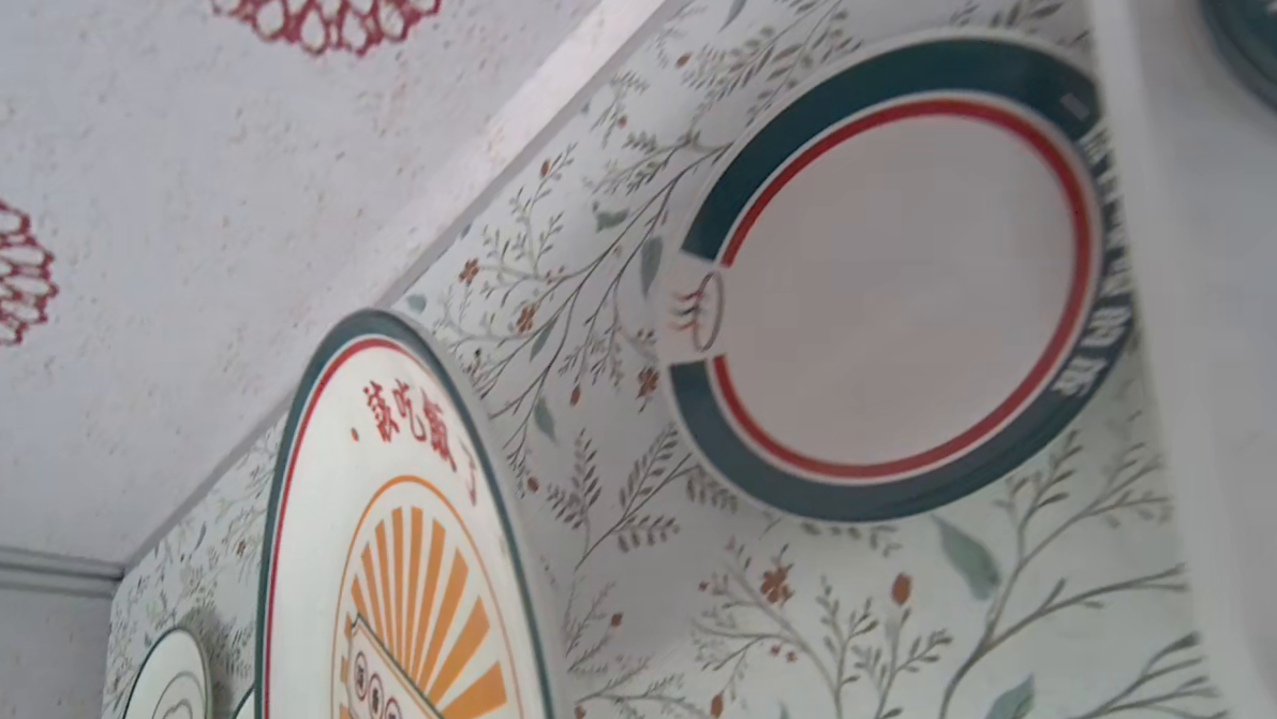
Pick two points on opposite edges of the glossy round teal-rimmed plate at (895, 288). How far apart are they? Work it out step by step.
True size: about 18.1 cm
Opposite edges: (852, 62), (927, 509)
Size in pixels = sqrt((927 - 852)^2 + (509 - 62)^2) = 453 px
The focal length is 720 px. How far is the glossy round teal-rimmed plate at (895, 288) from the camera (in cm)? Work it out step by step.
Depth = focal length * true size / size in pixels = 720 * 18.1 / 453 = 28.8 cm
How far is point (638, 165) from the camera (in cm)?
39.9
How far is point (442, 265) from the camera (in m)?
0.507
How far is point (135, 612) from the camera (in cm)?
74.5
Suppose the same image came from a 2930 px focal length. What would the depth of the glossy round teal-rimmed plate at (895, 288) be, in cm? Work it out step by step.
Depth = focal length * true size / size in pixels = 2930 * 18.1 / 453 = 117.1 cm
